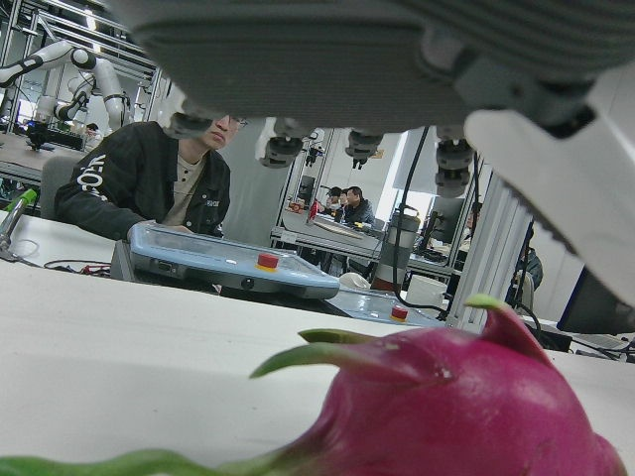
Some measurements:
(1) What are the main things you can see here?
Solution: A dragon fruit, a robot hand, white tables, people, robot arms, devices with red buttons, and monitors.
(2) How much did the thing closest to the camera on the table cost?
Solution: I can't tell its price from a photo.
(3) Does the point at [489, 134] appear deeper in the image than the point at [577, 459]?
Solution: no
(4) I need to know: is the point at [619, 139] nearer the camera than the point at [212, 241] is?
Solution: yes
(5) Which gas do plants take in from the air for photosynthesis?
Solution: Carbon dioxide.
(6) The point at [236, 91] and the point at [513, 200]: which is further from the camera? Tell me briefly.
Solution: That's the point at [513, 200].
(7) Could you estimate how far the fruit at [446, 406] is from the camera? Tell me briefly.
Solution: The fruit at [446, 406] sits about 15.1 cm away.
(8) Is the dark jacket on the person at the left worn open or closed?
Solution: Open, over a beige top.
